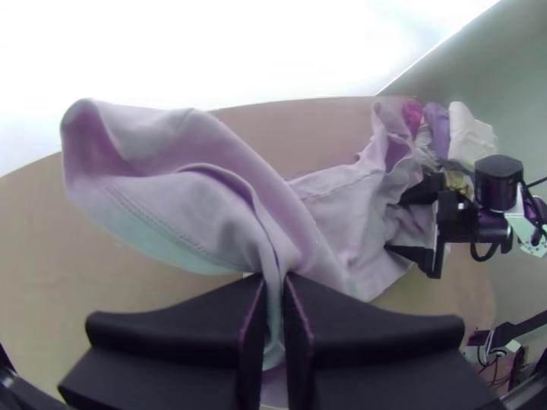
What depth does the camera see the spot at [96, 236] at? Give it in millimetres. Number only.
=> 226
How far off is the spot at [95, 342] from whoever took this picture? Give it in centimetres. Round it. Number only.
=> 4
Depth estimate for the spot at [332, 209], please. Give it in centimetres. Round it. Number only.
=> 34
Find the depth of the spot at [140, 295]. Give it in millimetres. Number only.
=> 229
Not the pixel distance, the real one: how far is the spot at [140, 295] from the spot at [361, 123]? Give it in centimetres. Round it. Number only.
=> 46
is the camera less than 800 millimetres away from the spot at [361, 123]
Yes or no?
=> Yes
